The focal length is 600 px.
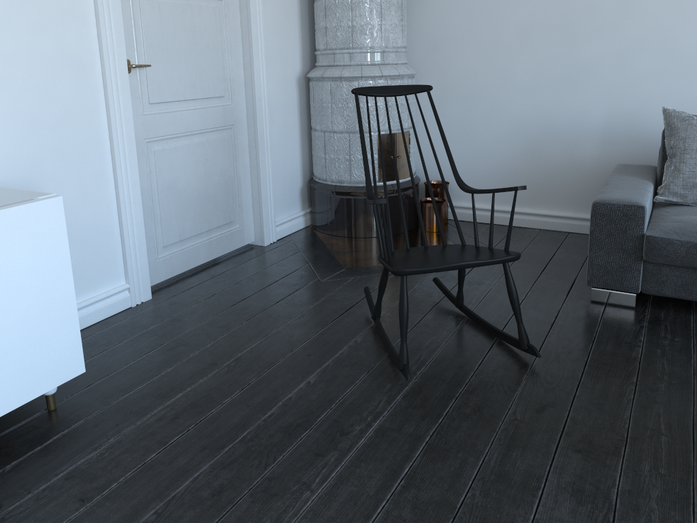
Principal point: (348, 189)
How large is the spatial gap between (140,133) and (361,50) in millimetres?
1448

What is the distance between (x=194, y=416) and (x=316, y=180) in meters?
2.23

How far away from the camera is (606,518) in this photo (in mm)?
1480

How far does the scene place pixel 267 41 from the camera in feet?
12.0

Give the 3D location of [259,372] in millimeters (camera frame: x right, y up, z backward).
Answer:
(-330, -679, -2226)

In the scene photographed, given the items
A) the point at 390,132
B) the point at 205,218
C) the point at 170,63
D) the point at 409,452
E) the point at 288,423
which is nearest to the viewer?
the point at 409,452

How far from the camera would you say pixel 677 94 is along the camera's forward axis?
343cm

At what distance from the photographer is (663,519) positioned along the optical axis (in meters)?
1.47

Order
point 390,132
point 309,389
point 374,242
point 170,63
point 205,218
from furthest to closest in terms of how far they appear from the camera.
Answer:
point 374,242 → point 205,218 → point 170,63 → point 390,132 → point 309,389

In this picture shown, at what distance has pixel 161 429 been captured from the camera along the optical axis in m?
1.89

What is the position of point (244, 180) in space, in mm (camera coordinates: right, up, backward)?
(-635, 60, -3646)

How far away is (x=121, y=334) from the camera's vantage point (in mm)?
2580

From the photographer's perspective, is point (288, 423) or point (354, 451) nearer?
point (354, 451)

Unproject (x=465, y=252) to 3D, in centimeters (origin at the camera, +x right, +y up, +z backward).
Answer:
(47, -25, -240)

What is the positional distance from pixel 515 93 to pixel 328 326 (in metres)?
2.11

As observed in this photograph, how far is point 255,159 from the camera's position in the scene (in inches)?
144

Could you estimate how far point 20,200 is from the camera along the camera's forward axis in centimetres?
741

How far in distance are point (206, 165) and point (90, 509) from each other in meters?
2.04

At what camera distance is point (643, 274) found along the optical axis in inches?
103

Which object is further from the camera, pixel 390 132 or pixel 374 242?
pixel 374 242

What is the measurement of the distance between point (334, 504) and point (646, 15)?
313cm

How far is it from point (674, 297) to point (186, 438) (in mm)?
2062

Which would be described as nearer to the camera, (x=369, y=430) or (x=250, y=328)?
(x=369, y=430)
